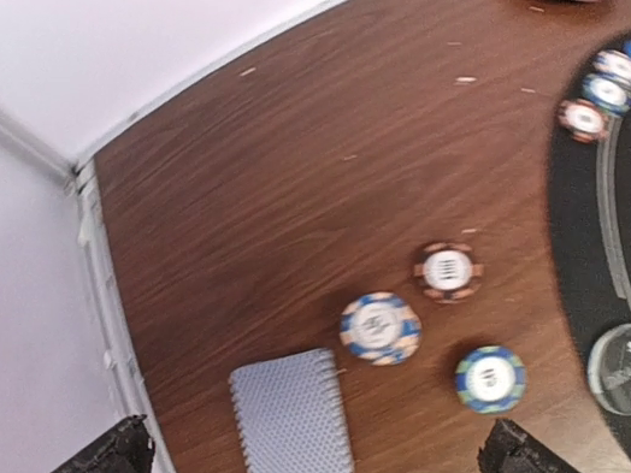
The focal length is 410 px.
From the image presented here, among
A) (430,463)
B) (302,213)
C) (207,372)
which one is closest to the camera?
(430,463)

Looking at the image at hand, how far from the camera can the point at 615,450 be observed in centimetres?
18.9

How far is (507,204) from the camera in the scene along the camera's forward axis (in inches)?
10.67

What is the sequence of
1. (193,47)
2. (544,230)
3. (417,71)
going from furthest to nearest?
(193,47), (417,71), (544,230)

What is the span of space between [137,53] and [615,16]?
515 mm

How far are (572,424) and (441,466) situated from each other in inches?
3.55

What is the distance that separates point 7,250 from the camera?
29.5 centimetres

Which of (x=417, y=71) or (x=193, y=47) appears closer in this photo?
(x=417, y=71)

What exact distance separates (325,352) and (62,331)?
0.251m

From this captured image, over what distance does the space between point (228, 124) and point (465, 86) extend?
219mm

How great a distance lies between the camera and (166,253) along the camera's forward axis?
1.087 ft

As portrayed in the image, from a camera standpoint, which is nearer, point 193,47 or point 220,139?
point 220,139

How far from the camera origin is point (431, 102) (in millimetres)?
319

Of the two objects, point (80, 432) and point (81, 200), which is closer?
point (80, 432)

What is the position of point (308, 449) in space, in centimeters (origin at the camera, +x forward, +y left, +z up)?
(23.4, 0.4, -13.6)

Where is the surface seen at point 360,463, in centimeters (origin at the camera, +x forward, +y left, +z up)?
(23.3, -2.9, -14.7)

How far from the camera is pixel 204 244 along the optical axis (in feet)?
1.063

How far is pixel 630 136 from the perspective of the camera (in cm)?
25.8

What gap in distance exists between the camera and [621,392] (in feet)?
0.635

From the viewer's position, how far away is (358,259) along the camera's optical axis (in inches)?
11.24

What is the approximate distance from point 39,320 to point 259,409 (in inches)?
8.51

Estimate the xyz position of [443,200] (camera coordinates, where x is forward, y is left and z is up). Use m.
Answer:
(0.285, -0.094, 0.026)

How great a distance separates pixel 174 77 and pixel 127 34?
0.081 metres
